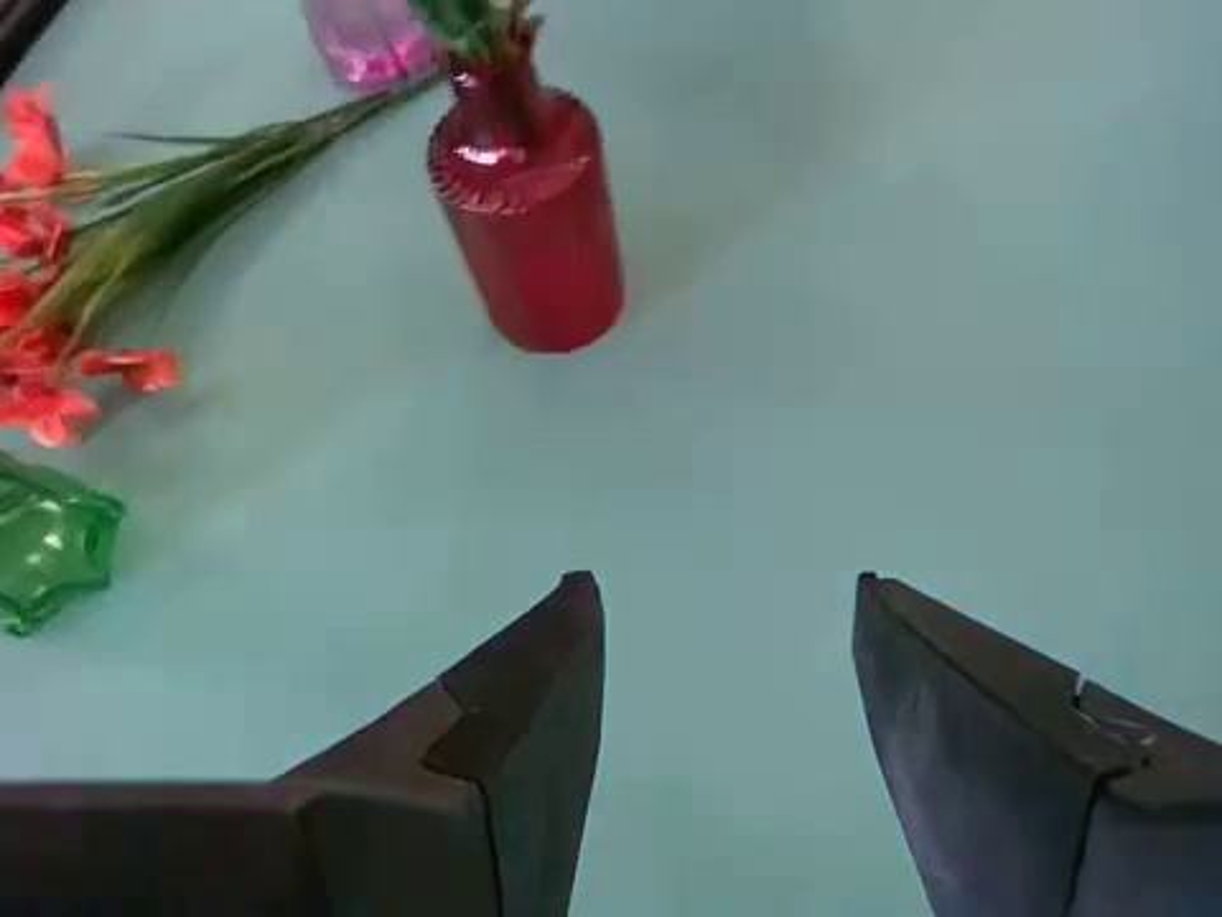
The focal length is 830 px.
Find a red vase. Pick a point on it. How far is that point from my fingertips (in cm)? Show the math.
Where the fingertips would meet: at (735, 610), depth ≈ 11.0 cm
Red vase: at (525, 217), depth ≈ 26.4 cm
Ahead = object depth - fingertip depth = 26.4 - 11.0 = 15.4 cm
Right of the fingertips ≈ -5.3 cm
Down from the fingertips ≈ -9.9 cm
Total distance = √(ahead² + right² + down²) = √(15.4² + (-5.3)² + (-9.9)²) = 19.1 cm
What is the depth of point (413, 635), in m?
0.290
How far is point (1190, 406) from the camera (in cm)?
30.9
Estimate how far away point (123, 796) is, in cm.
3.5
